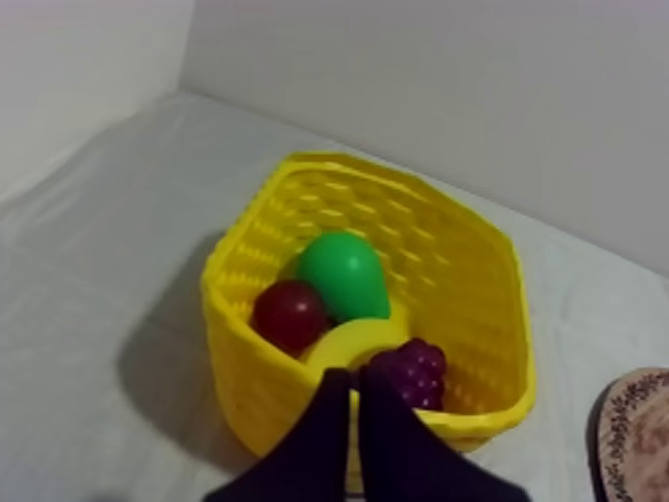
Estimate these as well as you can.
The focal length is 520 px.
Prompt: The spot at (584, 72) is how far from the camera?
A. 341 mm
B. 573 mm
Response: B. 573 mm

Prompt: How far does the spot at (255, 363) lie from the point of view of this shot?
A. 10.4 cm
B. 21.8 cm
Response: B. 21.8 cm

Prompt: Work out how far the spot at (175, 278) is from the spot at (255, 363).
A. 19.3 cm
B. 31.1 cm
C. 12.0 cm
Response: A. 19.3 cm

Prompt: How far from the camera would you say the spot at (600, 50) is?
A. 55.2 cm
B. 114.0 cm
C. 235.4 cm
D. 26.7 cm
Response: A. 55.2 cm

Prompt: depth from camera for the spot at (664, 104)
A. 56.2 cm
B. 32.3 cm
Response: A. 56.2 cm

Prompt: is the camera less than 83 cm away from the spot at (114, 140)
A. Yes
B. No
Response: A. Yes

